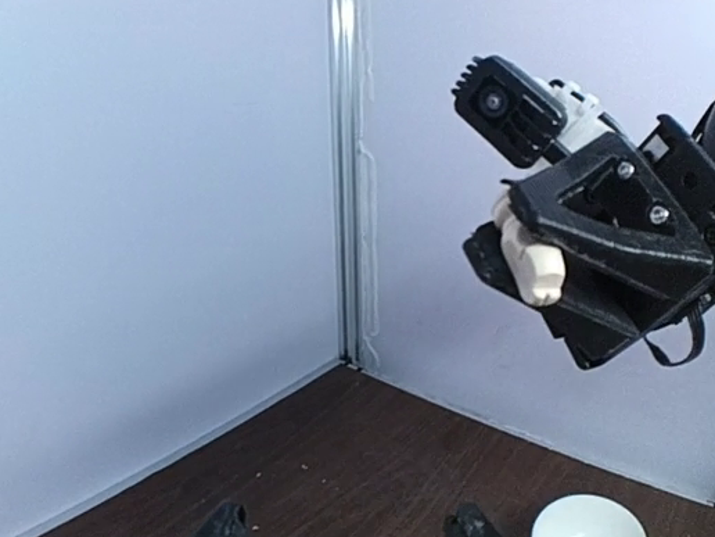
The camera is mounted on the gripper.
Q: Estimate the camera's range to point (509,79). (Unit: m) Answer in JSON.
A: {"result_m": 0.194}
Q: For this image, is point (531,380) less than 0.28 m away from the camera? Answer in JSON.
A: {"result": false}
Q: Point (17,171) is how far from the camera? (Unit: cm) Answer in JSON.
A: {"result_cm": 37.3}
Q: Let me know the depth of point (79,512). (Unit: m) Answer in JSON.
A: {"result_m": 0.448}
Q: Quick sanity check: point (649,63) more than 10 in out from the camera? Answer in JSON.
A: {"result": true}
